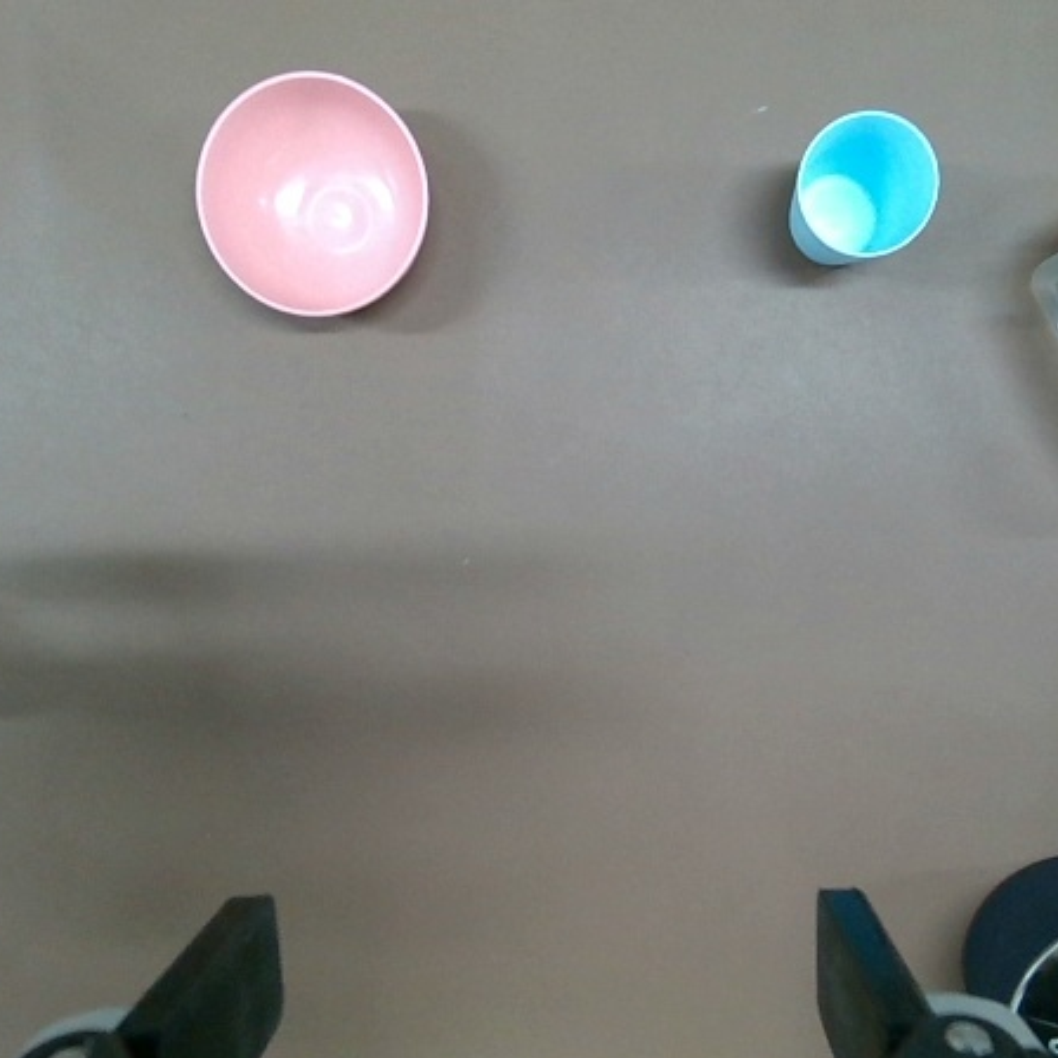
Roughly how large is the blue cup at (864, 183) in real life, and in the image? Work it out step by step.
Physical span: about 8.9 cm
Edges: (864, 112), (864, 258)
Apparent span = 258 - 112 = 146 px
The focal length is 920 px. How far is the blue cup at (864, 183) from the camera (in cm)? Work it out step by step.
Depth = focal length * physical span / apparent span = 920 * 8.9 / 146 = 56.1 cm
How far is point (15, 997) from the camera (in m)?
0.660
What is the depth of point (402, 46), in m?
0.558
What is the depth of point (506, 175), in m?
0.569
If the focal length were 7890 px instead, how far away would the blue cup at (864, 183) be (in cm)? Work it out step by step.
Depth = focal length * physical span / apparent span = 7890 * 8.9 / 146 = 481.0 cm
